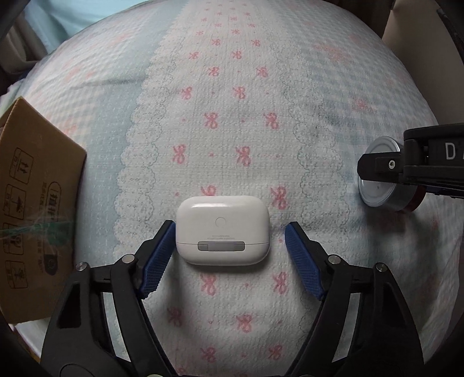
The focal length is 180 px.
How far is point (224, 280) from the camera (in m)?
0.100
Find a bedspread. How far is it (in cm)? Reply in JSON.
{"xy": [232, 116], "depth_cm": 13.5}
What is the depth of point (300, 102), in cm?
13.8
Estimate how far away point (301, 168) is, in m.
0.121
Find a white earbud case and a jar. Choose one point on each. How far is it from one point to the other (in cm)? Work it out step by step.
White earbud case: pixel (223, 228), depth ≈ 9.7 cm
Jar: pixel (379, 185), depth ≈ 9.1 cm
Difference across the image ≈ 10.8 cm
Depth difference = 9.7 - 9.1 = 0.6 cm
Distance = √(difference across the image² + depth difference²) = √(10.8² + 0.6²) = 10.8 cm
